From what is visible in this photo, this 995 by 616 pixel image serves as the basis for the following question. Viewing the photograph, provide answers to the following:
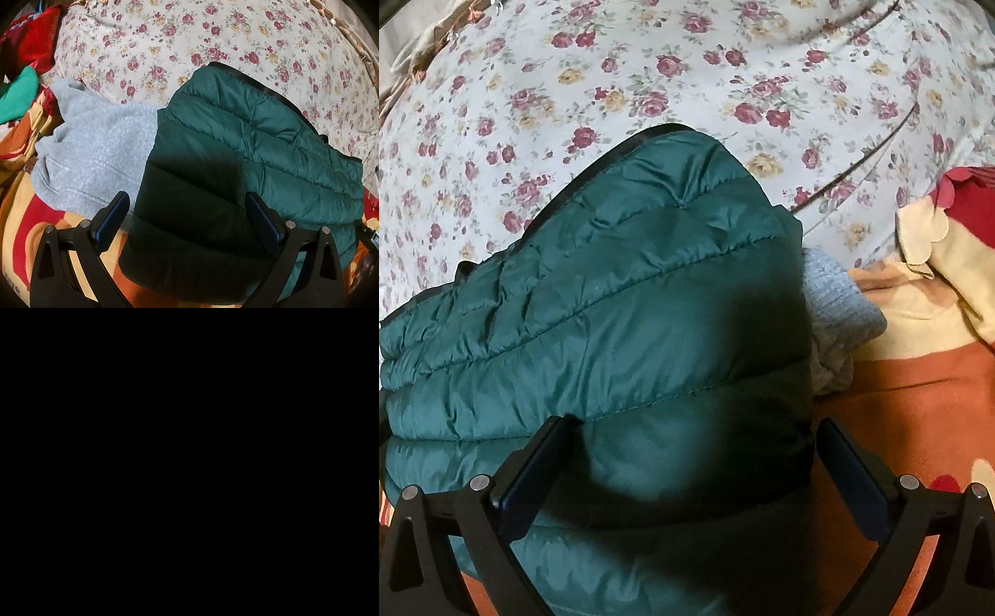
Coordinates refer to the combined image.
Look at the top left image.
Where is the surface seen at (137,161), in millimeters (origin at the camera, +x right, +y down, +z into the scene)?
(-67, 9, 188)

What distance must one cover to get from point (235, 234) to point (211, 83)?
0.14 meters

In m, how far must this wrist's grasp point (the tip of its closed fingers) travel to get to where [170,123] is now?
0.07

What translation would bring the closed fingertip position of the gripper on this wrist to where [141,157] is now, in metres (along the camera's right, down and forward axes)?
(-0.064, -0.032, 0.064)

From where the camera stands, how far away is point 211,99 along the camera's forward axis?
0.452 feet

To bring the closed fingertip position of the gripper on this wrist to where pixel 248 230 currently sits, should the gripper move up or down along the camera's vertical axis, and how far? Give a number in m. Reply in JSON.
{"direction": "down", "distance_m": 0.024}

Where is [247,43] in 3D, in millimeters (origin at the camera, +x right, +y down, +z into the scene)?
(115, -216, 203)

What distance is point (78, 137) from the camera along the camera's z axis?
0.20 m

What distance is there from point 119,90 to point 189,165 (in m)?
0.24

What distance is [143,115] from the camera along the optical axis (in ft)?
0.72

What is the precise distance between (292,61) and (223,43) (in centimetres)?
15.2

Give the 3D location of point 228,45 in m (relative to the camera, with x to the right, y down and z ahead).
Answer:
(0.077, -0.208, 0.211)

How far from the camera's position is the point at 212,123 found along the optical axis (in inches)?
5.01

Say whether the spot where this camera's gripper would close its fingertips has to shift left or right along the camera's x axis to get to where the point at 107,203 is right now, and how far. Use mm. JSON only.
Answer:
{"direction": "left", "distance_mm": 89}

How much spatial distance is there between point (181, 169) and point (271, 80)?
9.92 inches

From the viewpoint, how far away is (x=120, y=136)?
0.19m

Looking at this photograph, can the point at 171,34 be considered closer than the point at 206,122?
No

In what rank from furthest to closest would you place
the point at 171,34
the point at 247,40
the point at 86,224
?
the point at 171,34 → the point at 247,40 → the point at 86,224

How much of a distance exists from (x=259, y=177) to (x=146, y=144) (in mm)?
155

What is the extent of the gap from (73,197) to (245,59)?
1.104 ft

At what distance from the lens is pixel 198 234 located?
94 mm

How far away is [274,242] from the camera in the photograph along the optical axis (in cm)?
6.1

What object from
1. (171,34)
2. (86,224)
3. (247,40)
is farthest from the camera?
(171,34)

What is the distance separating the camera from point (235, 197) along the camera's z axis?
0.11m

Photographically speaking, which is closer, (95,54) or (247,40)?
(247,40)

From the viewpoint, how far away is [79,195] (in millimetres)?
121
